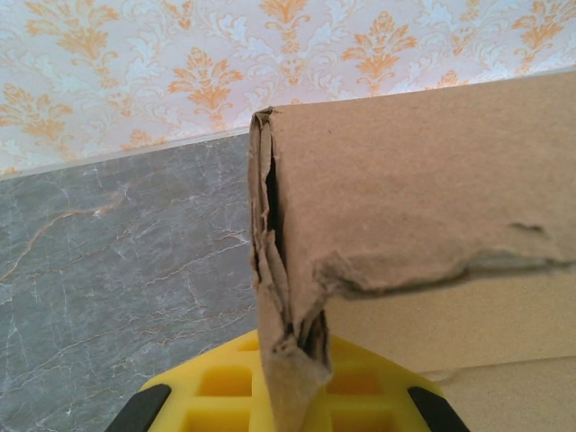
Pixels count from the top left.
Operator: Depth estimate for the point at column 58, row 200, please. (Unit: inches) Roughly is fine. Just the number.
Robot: 11
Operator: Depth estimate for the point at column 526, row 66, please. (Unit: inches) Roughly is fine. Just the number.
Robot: 13
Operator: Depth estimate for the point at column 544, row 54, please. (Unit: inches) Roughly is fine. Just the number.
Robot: 12
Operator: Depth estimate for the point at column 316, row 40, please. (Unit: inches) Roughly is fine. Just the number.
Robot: 11
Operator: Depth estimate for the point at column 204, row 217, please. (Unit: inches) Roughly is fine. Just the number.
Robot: 10
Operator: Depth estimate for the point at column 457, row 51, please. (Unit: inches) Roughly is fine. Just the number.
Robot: 12
